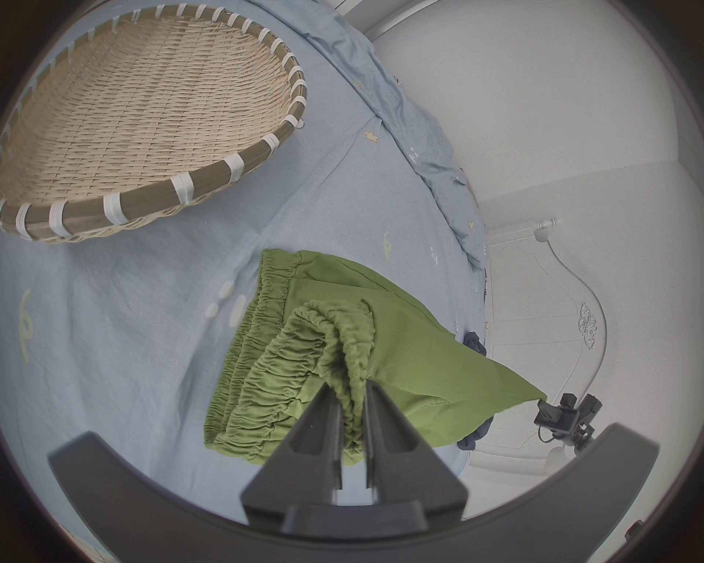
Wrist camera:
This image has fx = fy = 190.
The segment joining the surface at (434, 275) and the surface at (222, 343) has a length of 42.6 centimetres.
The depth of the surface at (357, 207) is 26.1 centimetres.
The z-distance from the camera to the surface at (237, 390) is 10.4 centimetres.
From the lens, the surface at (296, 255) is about 15.7 centimetres away.
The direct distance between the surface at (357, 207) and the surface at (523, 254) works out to 123.4 centimetres.
